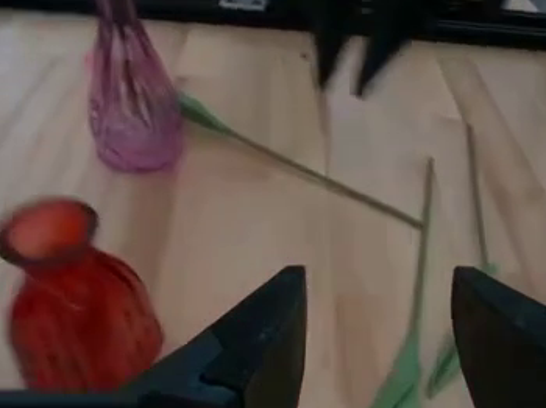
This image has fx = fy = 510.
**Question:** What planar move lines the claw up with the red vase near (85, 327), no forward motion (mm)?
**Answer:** left by 123 millimeters and down by 71 millimeters

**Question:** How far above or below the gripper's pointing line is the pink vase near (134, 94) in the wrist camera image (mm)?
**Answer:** up by 7 millimeters

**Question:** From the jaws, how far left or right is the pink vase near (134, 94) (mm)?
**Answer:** left by 158 millimeters

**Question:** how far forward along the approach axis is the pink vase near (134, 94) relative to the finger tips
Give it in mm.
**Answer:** 269 millimeters

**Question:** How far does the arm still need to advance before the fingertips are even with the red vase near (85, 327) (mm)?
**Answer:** 93 millimeters

